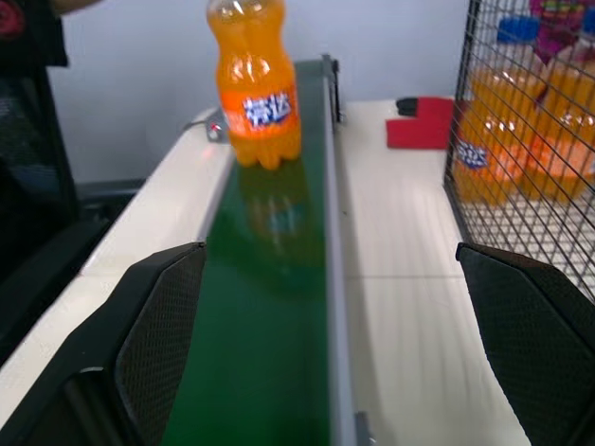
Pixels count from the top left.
- pixel (317, 419) compared to pixel (507, 345), nearer: Pixel (507, 345)
- additional distance pixel (141, 216) beyond pixel (518, 33): 157 millimetres
- lens-to-pixel (187, 217) distance: 400 millimetres
- closer to camera (pixel (549, 288) vs pixel (387, 383)): Pixel (549, 288)
- range pixel (518, 33) to pixel (507, 345): 273 millimetres
